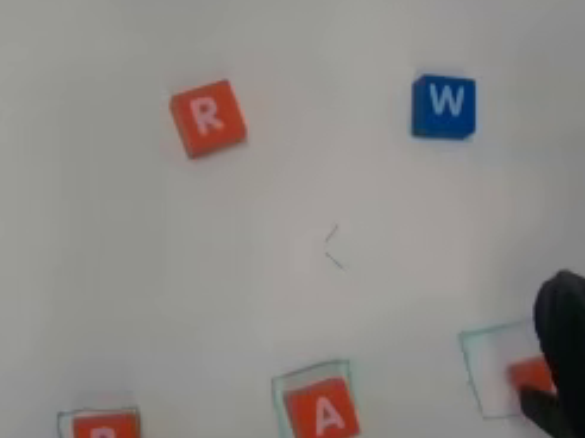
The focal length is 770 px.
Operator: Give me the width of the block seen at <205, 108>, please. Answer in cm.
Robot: ~3.1 cm
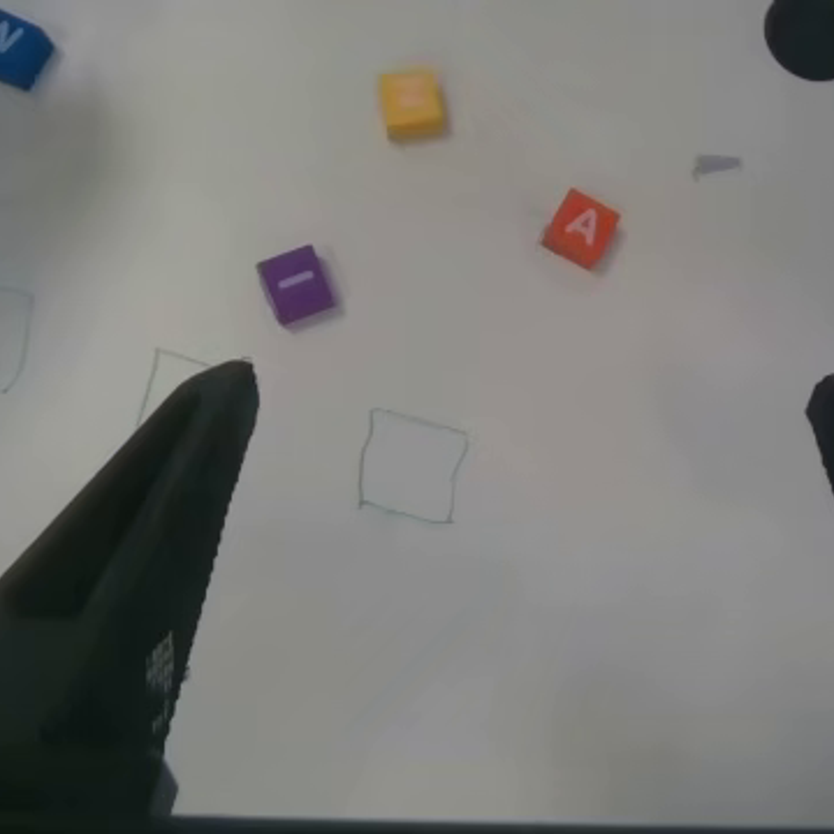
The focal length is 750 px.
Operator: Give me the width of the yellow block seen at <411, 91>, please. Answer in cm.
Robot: ~3.0 cm
